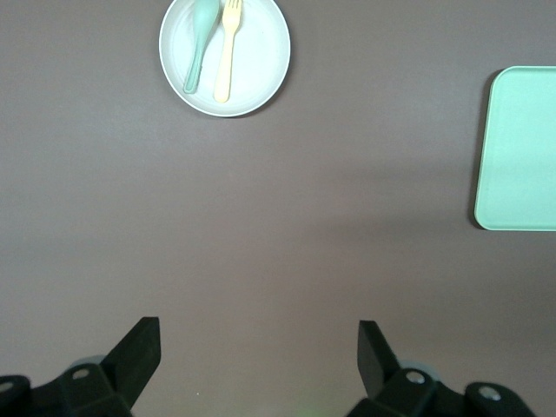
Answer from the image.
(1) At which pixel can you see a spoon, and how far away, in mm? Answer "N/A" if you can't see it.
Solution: (196, 50), 519 millimeters
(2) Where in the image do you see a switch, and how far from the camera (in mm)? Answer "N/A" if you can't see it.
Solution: N/A
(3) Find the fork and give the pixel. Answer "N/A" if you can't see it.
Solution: (228, 52)
